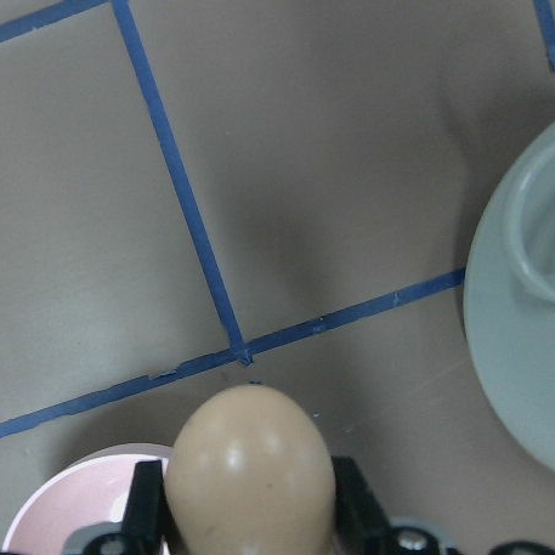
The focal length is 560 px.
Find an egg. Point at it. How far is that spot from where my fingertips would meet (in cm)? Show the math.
Where the fingertips would meet: pixel (243, 495), depth ≈ 16.0 cm
Egg: pixel (249, 479), depth ≈ 13.7 cm
Forward = object depth − fingertip depth = 13.7 − 16.0 = -2.3 cm
Right of the fingertips ≈ 0.0 cm
Down from the fingertips ≈ -1.3 cm
Distance = √(forward² + right² + down²) = √((-2.3)² + 0.0² + (-1.3)²) = 2.6 cm
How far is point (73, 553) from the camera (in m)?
0.118
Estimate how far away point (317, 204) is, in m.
0.358
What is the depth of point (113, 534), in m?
0.116
